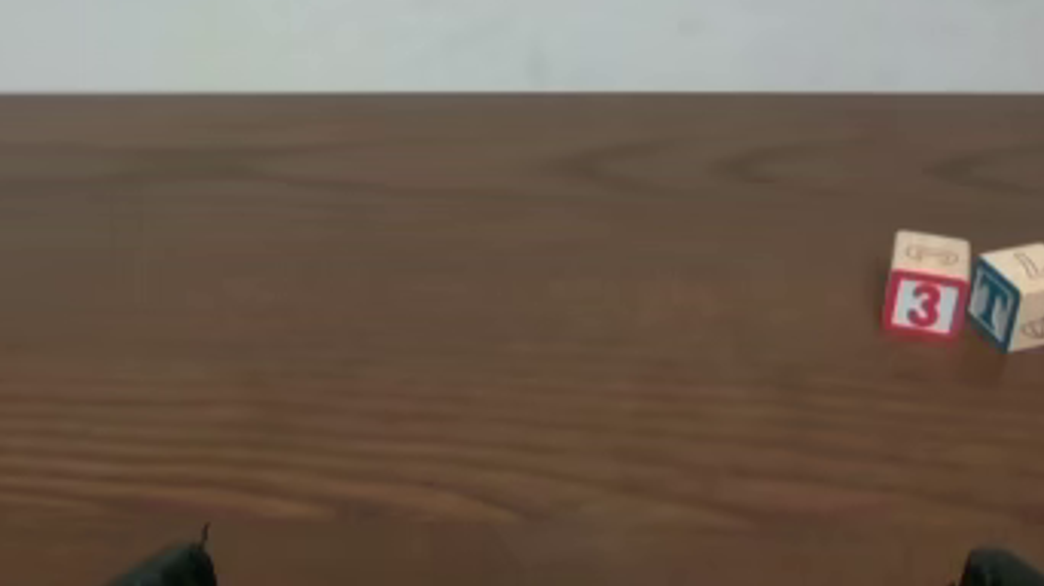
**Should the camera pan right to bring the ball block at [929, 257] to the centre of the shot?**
yes

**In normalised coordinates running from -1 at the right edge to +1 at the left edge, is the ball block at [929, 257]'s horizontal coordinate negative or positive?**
negative

